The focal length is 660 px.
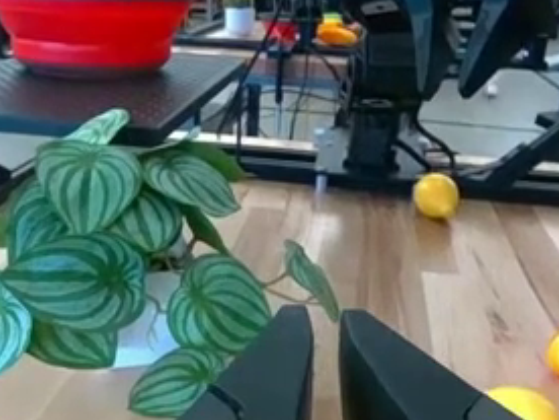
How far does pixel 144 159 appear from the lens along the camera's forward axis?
1.314ft

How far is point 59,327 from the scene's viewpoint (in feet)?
1.191

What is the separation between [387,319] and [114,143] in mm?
242

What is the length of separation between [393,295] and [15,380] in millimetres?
301

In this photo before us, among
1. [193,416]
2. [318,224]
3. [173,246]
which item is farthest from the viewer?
[318,224]

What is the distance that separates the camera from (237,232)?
662 mm

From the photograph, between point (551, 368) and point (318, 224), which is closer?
point (551, 368)

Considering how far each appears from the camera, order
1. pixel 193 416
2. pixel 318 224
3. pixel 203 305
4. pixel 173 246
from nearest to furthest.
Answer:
pixel 193 416 < pixel 203 305 < pixel 173 246 < pixel 318 224

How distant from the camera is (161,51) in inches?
25.17

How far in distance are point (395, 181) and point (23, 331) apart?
1.751 feet

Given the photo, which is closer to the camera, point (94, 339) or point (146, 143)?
point (94, 339)

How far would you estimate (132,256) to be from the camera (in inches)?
14.79

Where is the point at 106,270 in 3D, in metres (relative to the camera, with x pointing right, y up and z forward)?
(-0.098, -0.035, 0.368)

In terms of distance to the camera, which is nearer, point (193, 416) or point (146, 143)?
point (193, 416)

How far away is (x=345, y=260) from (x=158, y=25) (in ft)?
0.913

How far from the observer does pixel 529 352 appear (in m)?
0.471

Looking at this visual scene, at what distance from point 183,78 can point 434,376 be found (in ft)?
1.898

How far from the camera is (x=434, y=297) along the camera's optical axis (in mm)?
548

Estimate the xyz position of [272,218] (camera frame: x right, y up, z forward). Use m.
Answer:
(-0.008, -0.009, 0.704)

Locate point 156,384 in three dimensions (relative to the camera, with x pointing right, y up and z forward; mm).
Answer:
(-68, -96, 357)

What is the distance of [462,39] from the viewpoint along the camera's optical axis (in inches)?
18.11

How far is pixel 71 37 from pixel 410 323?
378mm

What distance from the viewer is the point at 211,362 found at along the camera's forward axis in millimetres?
357
